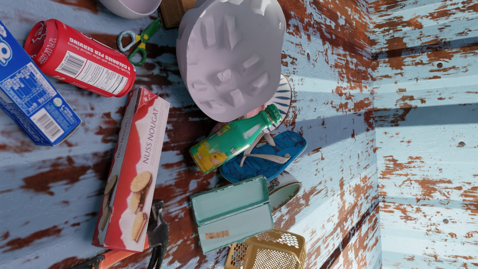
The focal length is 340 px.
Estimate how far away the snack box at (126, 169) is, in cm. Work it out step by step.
Edges: (150, 90), (114, 249)
True size across the line of sight ≈ 27.5 cm
Apparent size = √((150 - 114)² + (249 - 90)²) = 163 px
Depth = focal length · true size / apparent size = 340 · 27.5 / 163 = 57.4 cm
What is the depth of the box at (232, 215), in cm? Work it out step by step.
Edges: (196, 225), (270, 205)
True size across the line of sight ≈ 17.4 cm
Apparent size = √((270 - 196)² + (225 - 205)²) = 77 px
Depth = focal length · true size / apparent size = 340 · 17.4 / 77 = 76.8 cm
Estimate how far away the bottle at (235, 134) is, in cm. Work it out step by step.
Edges: (195, 162), (278, 109)
True size across the line of sight ≈ 21.4 cm
Apparent size = √((278 - 195)² + (162 - 109)²) = 98 px
Depth = focal length · true size / apparent size = 340 · 21.4 / 98 = 74.2 cm
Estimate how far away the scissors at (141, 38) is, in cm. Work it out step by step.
Edges: (116, 44), (161, 26)
True size across the line of sight ≈ 9.1 cm
Apparent size = √((161 - 116)² + (44 - 26)²) = 48 px
Depth = focal length · true size / apparent size = 340 · 9.1 / 48 = 64.5 cm
